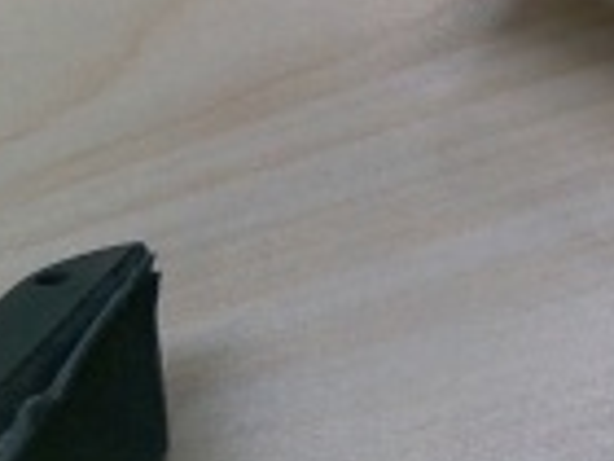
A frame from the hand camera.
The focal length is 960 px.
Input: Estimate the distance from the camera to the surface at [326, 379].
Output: About 10.4 centimeters.
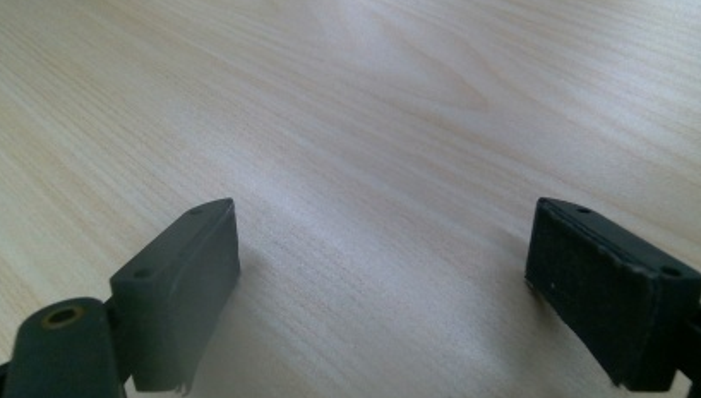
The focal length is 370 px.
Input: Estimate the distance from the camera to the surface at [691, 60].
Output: About 14.1 centimeters.
